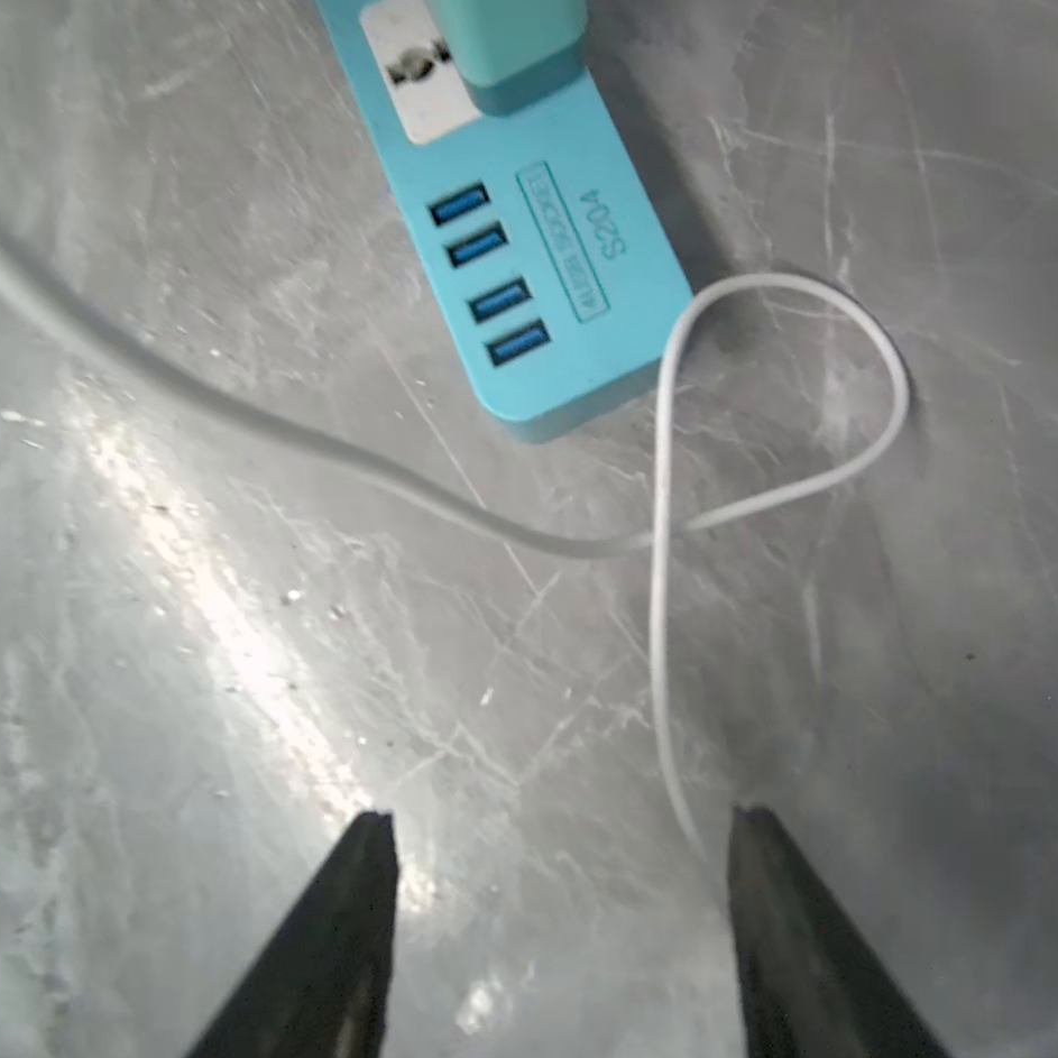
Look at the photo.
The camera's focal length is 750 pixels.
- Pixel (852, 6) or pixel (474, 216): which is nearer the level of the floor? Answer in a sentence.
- It's pixel (852, 6).
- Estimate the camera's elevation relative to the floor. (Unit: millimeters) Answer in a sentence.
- The camera is at 184mm.
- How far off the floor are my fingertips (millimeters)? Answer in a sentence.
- The tips are 83mm up.
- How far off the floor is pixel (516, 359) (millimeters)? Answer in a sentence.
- It's 31mm up.
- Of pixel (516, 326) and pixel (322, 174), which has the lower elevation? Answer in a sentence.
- Pixel (322, 174) is lower.
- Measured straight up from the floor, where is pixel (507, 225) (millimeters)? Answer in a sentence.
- Its height is 32mm.
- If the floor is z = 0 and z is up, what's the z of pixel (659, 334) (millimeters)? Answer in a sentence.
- Its height is 31mm.
